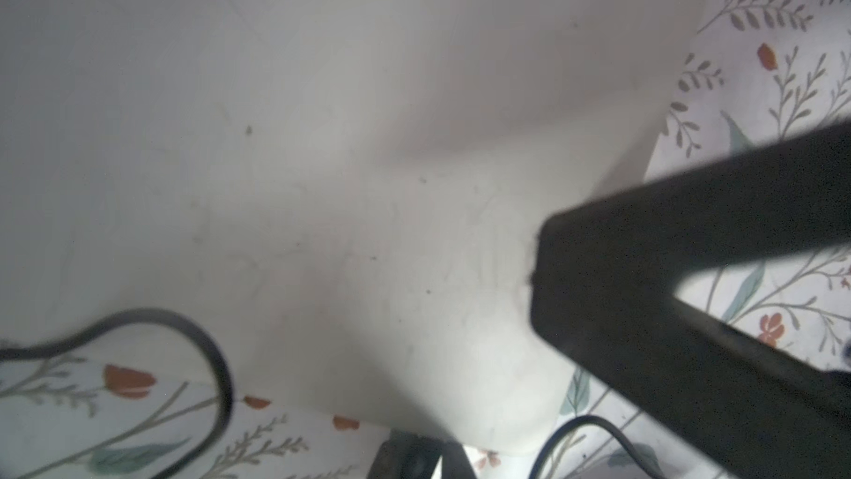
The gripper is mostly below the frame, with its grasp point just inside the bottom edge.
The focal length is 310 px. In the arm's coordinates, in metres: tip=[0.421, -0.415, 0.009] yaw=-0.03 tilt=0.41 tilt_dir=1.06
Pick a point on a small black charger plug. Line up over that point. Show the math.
Small black charger plug: pixel (414, 465)
Spot straight below the gripper: (429, 456)
Error right in the image ~ -0.006 m
Error up in the image ~ 0.003 m
Image right, in the arm's axes = (cos(yaw), sin(yaw)) = (cos(-0.03), sin(-0.03)) = (1.000, -0.030)
Image up, in the arm's axes = (-sin(yaw), cos(yaw)) = (0.030, 1.000)
Move = error right * image right + error up * image up = -0.006 * (1.000, -0.030) + 0.003 * (0.030, 1.000) = (-0.006, 0.003) m
Target = tip + move = (0.421, -0.415) + (-0.006, 0.003) = (0.415, -0.412) m
Length of the move = sqrt((-0.006)**2 + 0.003**2) = 0.007 m
Already lined up (within 0.02 m)? 0.007 < 0.02, so yes
